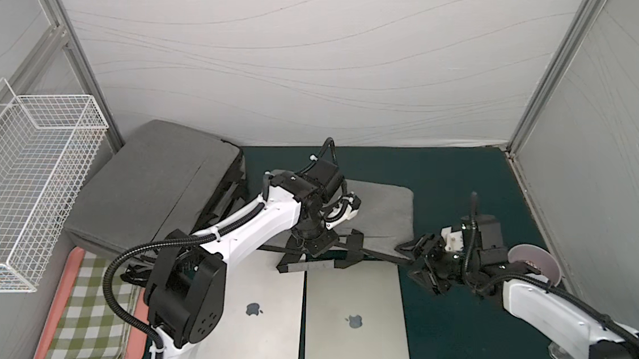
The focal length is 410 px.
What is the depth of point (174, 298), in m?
0.536
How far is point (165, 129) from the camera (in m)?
1.198
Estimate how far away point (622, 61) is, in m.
0.875
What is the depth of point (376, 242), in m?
0.901
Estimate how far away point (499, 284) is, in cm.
63.8
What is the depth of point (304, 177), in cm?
75.3
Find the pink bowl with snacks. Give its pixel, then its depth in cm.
(530, 252), 95.9 cm
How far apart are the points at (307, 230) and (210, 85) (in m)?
0.532
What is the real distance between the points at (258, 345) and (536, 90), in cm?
96.5
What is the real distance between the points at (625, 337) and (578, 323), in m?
0.049
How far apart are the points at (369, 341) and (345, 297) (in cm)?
10.5
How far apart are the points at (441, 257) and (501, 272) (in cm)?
14.8
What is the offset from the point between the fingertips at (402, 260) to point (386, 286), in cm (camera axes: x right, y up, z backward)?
-2.5, -6.9, -5.3
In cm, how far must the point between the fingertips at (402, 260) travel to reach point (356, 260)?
10.0
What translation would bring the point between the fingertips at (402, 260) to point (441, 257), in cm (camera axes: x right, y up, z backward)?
5.1, 2.2, 10.0
